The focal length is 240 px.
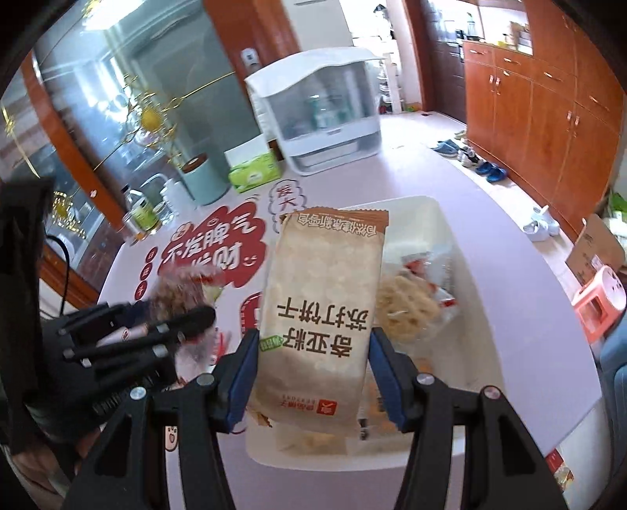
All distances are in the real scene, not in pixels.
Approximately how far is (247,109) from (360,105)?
33.7 cm

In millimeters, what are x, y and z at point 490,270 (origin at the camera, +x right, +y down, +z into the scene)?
(269, 0, 293)

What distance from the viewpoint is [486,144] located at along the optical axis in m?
1.382

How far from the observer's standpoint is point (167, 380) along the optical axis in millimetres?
78

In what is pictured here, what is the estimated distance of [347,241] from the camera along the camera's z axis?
123 millimetres

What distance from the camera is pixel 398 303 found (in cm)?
24.1

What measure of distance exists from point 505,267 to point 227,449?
487 millimetres

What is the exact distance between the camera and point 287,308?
114 millimetres

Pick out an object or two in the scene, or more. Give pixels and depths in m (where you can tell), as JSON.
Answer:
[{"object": "bin", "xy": [470, 305], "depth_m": 0.217}, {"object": "pink stool", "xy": [599, 302]}, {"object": "tan cracker packet", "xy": [321, 314], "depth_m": 0.113}]

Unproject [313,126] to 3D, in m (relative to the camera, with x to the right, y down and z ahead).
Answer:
(-0.001, -0.325, 0.475)

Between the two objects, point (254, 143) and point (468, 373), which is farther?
point (254, 143)

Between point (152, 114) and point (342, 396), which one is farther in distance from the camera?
point (152, 114)

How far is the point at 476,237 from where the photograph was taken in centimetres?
33.3

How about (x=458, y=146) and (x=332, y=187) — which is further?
(x=458, y=146)

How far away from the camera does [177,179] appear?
659 mm

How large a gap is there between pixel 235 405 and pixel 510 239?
44.7 centimetres

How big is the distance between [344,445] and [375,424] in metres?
0.041

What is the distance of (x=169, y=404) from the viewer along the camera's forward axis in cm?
6.1
